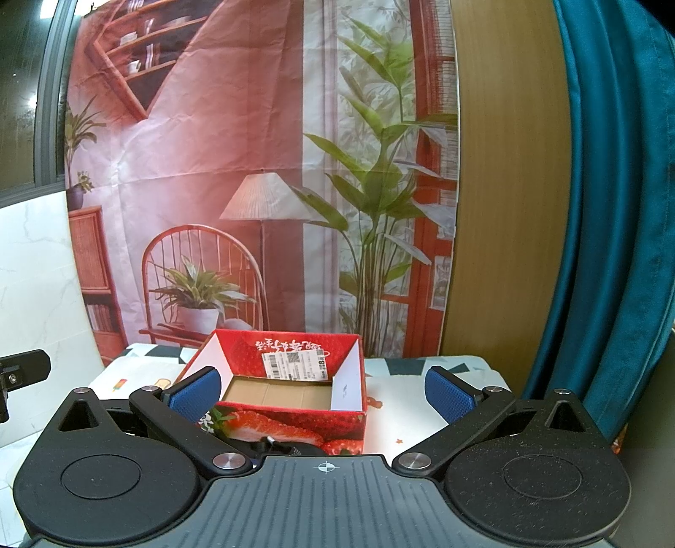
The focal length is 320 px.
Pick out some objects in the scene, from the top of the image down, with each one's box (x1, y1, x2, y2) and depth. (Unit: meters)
1. printed backdrop tapestry: [65, 0, 459, 363]; 0.747 m
2. red cardboard box: [177, 330, 367, 454]; 0.660 m

